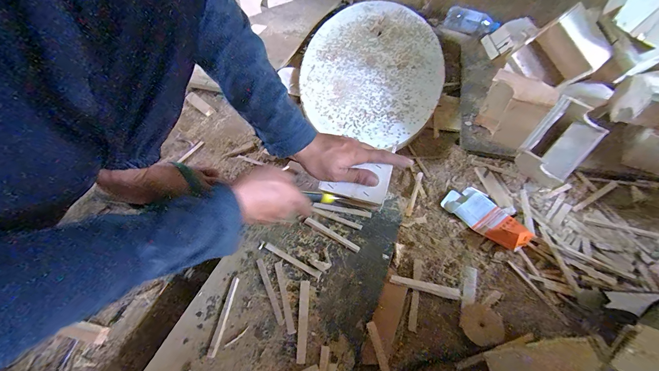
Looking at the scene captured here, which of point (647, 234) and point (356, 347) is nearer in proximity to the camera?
point (356, 347)

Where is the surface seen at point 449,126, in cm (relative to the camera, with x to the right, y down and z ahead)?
(24.0, -11.7, 57.2)

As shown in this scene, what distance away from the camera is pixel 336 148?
15.45 inches

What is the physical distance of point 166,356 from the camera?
0.323 m

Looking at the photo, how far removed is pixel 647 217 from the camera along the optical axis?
1.412 feet

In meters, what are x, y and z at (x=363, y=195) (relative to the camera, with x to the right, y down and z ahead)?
(0.049, 0.015, 0.418)

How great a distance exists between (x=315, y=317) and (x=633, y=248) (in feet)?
1.513

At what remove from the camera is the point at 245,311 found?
35.6cm

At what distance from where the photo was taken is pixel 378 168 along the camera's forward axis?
419 mm

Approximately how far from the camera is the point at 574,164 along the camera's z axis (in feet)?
1.377

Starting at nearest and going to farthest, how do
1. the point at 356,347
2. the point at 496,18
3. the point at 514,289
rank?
the point at 356,347 < the point at 514,289 < the point at 496,18

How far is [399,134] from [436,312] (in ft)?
1.009

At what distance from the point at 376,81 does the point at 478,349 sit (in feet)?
1.720

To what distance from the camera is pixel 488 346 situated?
332mm

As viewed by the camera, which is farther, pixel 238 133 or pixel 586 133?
pixel 238 133

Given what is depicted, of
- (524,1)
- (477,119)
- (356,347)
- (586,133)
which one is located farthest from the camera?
(524,1)

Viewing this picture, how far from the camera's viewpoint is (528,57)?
0.494m

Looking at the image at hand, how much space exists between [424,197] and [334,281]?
0.710ft

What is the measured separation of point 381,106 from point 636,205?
0.439 m

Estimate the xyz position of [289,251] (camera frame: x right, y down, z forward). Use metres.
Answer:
(-0.058, 0.094, 0.408)

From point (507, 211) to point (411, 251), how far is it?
17.5cm

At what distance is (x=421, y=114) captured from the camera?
1.873 ft

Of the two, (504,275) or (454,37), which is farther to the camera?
(454,37)
